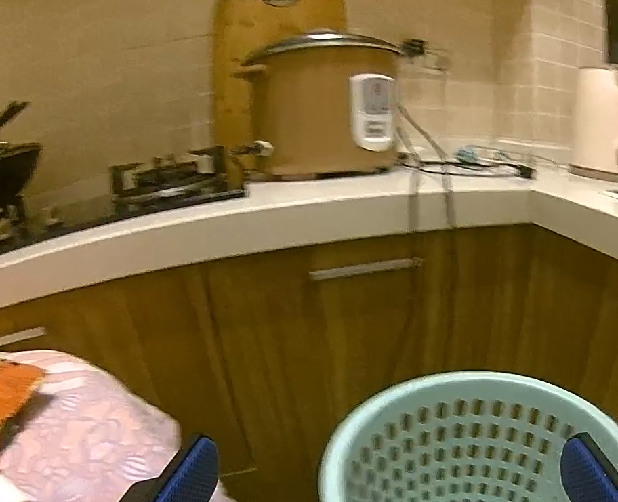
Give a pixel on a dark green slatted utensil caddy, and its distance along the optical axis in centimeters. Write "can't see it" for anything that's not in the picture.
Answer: can't see it
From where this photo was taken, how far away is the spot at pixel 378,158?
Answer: 65.1 cm
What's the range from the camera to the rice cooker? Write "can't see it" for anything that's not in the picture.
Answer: 60.6 cm
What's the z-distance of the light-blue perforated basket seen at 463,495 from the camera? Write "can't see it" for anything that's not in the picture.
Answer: 40.8 cm
